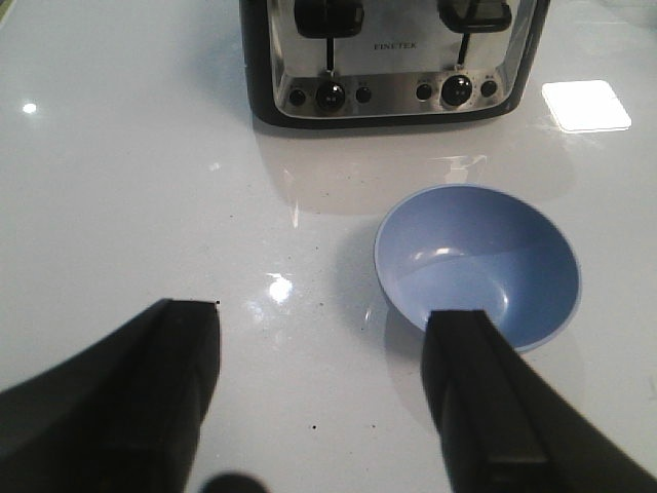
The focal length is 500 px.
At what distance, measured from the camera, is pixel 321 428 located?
322mm

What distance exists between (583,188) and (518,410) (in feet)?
1.38

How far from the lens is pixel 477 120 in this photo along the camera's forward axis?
0.48m

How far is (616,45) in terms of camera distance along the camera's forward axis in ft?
1.92

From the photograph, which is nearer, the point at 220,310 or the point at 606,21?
the point at 220,310

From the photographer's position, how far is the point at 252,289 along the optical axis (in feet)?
1.26

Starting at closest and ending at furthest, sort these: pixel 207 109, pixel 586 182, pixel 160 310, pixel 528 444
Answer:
pixel 528 444, pixel 160 310, pixel 586 182, pixel 207 109

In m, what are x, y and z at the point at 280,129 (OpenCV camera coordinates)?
(-0.048, -0.093, 0.499)

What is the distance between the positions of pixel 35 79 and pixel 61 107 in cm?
6.4

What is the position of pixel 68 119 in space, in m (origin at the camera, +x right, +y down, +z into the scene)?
(-0.261, -0.104, 0.508)

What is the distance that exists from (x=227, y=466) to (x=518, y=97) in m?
0.40

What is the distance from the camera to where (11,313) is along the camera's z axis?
0.37 m

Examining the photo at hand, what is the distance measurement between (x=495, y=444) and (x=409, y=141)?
1.421 ft

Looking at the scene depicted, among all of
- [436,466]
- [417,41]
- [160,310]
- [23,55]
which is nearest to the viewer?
[160,310]

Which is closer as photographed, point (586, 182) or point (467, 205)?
point (467, 205)

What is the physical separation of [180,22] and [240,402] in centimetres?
48.0

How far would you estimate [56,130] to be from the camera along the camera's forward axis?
49.7 cm

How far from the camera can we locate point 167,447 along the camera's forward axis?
0.07 m

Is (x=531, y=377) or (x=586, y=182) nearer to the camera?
(x=531, y=377)

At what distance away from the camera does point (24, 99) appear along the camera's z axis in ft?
1.73

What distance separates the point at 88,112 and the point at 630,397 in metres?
0.53

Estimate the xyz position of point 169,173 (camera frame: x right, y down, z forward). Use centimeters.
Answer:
(-14.6, -4.6, 46.2)

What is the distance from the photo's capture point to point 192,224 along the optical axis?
42.5cm
